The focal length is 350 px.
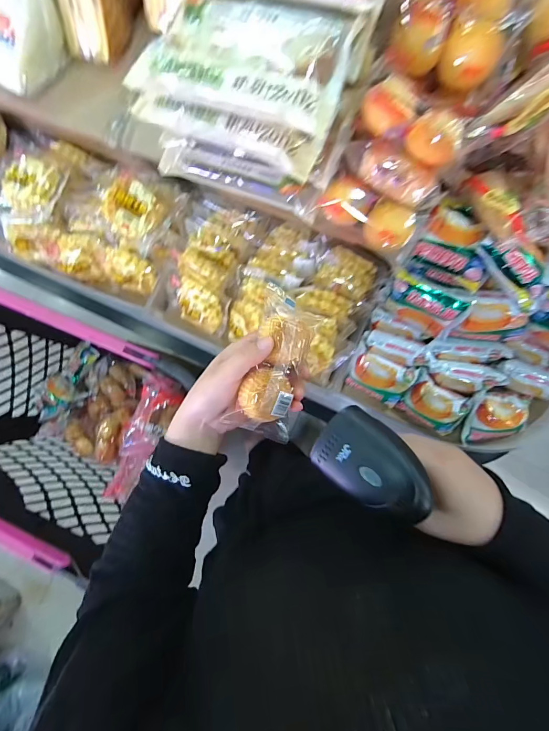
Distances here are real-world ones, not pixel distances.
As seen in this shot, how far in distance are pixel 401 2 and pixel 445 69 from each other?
6.9 centimetres

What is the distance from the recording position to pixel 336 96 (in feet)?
0.937

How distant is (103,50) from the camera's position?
413 millimetres

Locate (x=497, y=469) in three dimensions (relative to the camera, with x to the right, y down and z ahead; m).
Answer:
(0.848, 0.397, 1.315)

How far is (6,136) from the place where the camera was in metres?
0.549

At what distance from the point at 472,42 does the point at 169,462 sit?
0.460 metres

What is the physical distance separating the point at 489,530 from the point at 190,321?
1.406 ft

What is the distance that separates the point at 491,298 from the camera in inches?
15.76

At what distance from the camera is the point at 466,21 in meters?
0.299

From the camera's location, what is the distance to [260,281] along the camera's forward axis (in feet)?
1.599

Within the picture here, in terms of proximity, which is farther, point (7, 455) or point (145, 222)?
point (7, 455)

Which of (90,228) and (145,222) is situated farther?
(90,228)

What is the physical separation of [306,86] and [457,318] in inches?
11.22

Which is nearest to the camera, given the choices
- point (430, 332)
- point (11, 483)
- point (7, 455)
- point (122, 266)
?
point (430, 332)

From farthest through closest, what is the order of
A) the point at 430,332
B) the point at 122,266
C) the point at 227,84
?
the point at 122,266
the point at 430,332
the point at 227,84

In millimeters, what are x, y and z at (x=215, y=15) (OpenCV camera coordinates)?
(-51, -304, 300)

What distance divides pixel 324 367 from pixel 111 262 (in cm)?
34.5

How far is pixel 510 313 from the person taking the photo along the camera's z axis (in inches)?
15.38

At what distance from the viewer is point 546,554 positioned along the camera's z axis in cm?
26.3

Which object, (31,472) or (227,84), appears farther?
(31,472)

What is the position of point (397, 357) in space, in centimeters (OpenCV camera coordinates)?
(16.6, -1.0, 46.7)

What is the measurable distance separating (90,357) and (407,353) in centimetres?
77.7

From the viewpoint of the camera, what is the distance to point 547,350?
0.425 m
